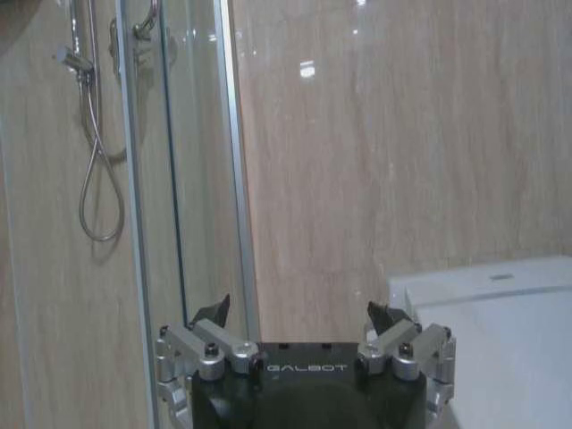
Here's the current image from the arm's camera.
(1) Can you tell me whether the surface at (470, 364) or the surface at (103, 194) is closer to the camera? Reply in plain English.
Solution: Looks like the surface at (470, 364).
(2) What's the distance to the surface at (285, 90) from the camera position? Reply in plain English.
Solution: Roughly 0.897 m.
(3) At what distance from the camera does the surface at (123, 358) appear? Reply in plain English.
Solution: Roughly 0.943 m from the viewpoint.
